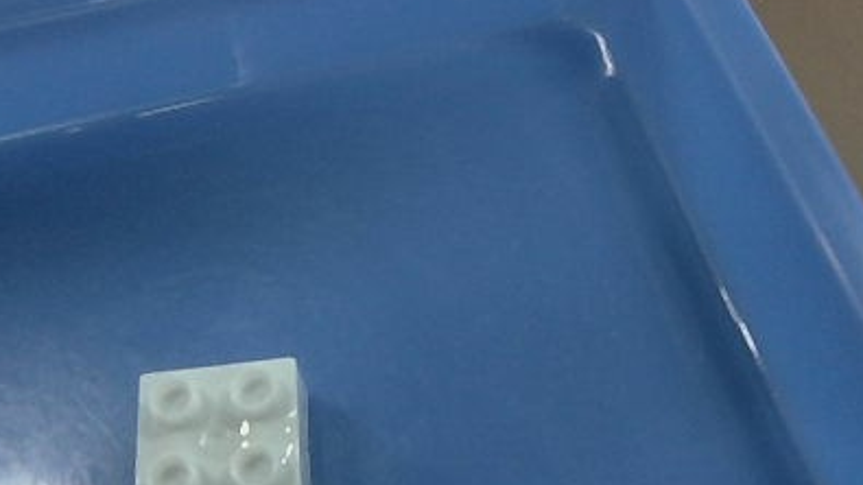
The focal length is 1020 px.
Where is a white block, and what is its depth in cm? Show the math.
Pixel: (223, 429)
Opposite edges: (139, 449), (305, 436)
Size in pixels = √((305 - 139)² + (449 - 436)²) = 167 px
Physical size ≈ 3.3 cm
Depth = focal length × physical size / size in pixels = 1020 × 3.3 / 167 = 20.2 cm
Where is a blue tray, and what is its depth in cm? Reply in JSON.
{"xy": [481, 156], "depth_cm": 26.2}
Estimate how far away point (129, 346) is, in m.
0.235
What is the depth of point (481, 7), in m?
0.277
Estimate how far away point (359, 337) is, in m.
0.236
